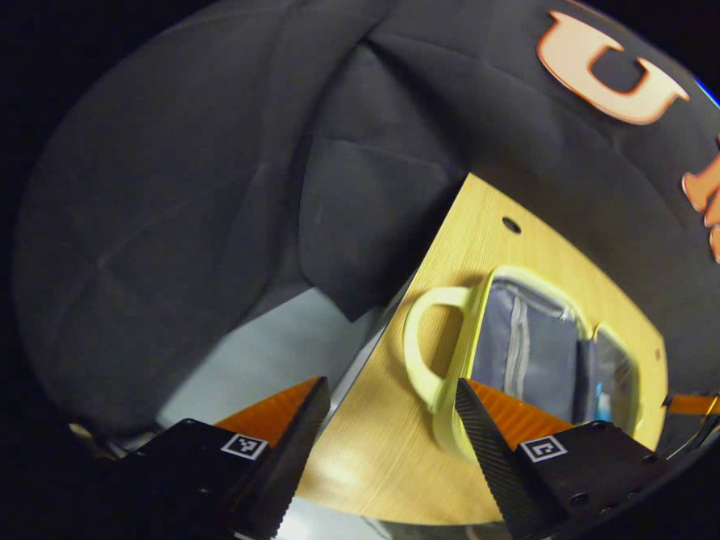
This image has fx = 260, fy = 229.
Would you say pixel (339, 322) sits under 2000 mm away from the camera? (Y/N)
Y
Would you say pixel (570, 433) sits under 130 mm away from the camera? (Y/N)
Y
Would you say pixel (483, 305) sits under 600 mm away from the camera? (Y/N)
Y
Would you say pixel (521, 270) sits under 800 mm away from the camera? (Y/N)
Y
Would you say pixel (477, 422) sits under 70 mm away from the camera? (Y/N)
N
Would you say pixel (547, 223) sits under 300 mm away from the camera? (Y/N)
N
how far is it pixel (505, 309) to pixel (521, 270)
approx. 69 mm
What's the spatial distance between pixel (483, 305) and pixel (570, 433)?
approx. 218 mm
